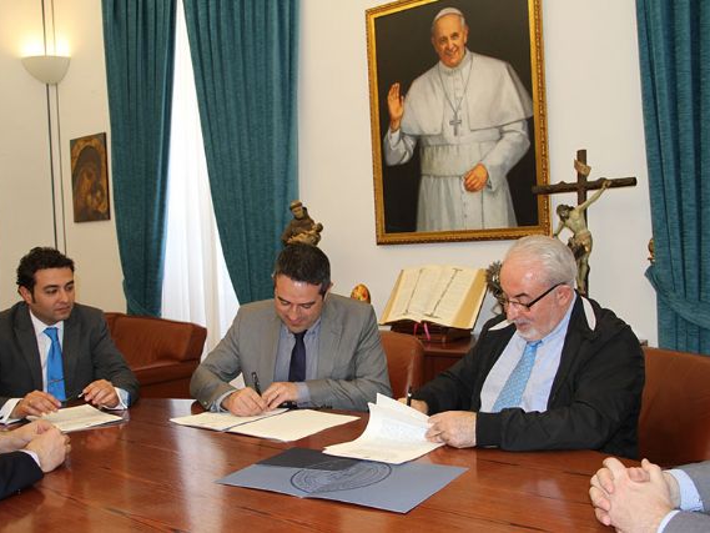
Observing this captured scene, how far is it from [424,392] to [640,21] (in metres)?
2.20

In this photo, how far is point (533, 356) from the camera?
252 centimetres

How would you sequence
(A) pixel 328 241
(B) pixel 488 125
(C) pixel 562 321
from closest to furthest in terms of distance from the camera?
(C) pixel 562 321
(B) pixel 488 125
(A) pixel 328 241

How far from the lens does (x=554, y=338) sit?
8.16 feet

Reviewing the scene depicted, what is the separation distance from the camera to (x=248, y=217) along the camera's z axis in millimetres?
5414

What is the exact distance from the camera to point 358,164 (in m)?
4.98

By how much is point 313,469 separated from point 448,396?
37.3 inches

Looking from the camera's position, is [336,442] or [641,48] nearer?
[336,442]

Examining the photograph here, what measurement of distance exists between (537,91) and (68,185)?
492 centimetres

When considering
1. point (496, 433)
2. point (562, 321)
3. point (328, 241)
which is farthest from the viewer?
point (328, 241)

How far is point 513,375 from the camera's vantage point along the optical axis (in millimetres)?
2548

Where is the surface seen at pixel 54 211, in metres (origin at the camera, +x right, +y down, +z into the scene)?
(-2.92, -0.53, 7.31)

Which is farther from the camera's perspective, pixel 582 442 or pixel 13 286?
pixel 13 286

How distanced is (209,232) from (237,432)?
3.81 meters

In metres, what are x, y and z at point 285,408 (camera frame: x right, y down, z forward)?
(-0.25, 0.51, 2.71)

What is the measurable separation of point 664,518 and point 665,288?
2.37 meters

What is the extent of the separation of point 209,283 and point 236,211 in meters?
0.80

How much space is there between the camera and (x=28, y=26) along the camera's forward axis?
7088 mm

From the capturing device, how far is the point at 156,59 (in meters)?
6.06

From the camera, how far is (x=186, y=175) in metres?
6.16

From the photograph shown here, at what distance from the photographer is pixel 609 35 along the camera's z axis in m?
3.90

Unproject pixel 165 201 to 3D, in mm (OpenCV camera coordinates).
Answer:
(-1554, -532, 6171)

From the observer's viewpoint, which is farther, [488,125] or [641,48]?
[488,125]
